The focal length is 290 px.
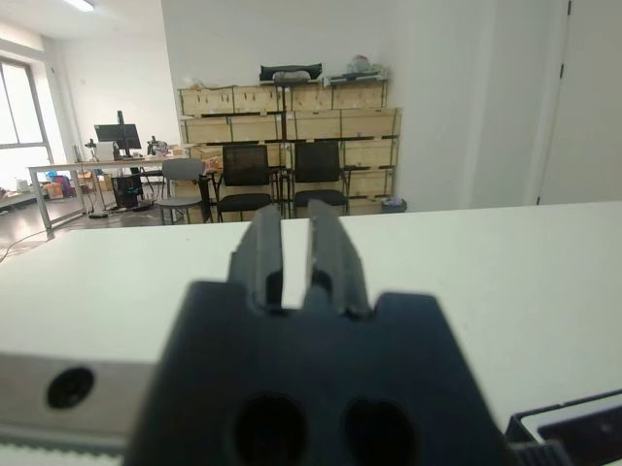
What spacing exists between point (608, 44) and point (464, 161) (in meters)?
1.143

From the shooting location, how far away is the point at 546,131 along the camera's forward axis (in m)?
2.203

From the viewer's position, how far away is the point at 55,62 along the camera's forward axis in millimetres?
4292

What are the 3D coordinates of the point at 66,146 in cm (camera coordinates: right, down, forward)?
(-360.4, -140.4, 451.0)

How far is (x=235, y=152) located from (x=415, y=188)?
1.739 metres

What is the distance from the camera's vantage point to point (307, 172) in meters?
2.719

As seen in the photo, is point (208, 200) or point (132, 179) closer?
point (208, 200)

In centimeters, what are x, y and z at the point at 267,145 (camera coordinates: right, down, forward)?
(-26.2, -89.7, 287.3)

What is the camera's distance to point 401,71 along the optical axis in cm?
254.5

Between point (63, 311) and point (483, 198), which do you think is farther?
point (483, 198)

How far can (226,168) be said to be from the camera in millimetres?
2611

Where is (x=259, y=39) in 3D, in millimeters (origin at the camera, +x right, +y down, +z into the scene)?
(-318, -1832, 2682)

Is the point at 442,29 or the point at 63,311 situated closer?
the point at 63,311

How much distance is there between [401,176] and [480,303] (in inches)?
106.36

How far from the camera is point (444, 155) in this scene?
8.522ft

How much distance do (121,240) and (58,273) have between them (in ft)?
0.511

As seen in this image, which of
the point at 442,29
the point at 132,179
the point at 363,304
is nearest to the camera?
the point at 363,304

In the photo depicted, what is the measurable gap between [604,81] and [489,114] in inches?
27.71

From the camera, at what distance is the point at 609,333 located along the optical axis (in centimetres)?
26.3

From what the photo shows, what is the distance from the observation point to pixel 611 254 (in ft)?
1.398

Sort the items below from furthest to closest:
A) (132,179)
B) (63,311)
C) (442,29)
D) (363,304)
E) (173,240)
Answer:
(132,179) > (442,29) > (173,240) > (63,311) > (363,304)

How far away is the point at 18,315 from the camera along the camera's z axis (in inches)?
12.71

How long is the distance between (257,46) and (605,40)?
2578 mm
